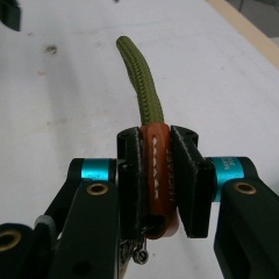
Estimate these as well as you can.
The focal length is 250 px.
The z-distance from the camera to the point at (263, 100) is 36.6 cm.
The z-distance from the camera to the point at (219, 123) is 32.7 cm.
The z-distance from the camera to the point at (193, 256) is 22.6 cm.
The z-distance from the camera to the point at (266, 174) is 28.9 cm.
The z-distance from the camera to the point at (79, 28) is 41.5 cm.
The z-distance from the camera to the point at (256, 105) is 35.8 cm.
